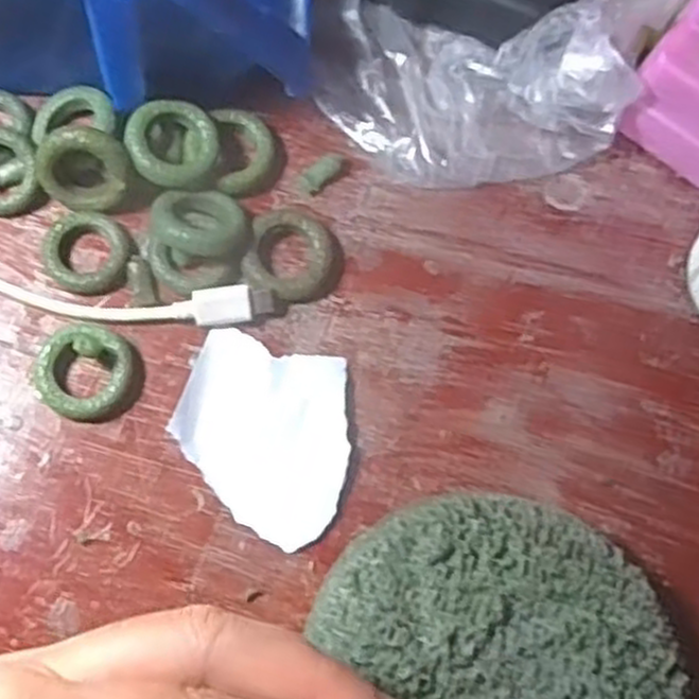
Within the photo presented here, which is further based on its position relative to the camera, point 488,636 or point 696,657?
point 696,657

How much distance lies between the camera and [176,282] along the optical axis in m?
0.267

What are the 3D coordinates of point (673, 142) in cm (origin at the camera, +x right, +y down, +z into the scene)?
(10.8, -7.0, 30.1)

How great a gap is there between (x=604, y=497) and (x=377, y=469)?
7.2 cm

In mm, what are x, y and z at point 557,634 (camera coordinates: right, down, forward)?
(57, 79, 239)

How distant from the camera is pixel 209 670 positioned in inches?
7.22

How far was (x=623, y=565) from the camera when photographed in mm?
251

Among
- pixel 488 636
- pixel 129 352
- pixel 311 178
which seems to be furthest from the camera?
pixel 311 178

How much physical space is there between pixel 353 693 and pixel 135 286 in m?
0.143

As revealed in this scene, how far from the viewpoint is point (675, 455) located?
0.284 m

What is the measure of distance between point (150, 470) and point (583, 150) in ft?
0.608

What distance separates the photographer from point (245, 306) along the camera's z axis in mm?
267

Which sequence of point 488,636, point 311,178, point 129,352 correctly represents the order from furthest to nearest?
point 311,178, point 129,352, point 488,636

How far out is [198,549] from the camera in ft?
0.830

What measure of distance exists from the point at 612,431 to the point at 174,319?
0.146 metres

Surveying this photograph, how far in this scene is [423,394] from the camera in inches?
10.87

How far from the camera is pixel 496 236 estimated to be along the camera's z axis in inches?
11.62

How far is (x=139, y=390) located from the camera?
262mm

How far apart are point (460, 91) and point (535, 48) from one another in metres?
0.027

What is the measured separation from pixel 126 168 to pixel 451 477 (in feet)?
0.467

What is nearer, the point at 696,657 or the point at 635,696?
the point at 635,696

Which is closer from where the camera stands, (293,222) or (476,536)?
(476,536)

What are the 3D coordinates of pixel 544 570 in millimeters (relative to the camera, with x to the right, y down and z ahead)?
(54, 62, 243)
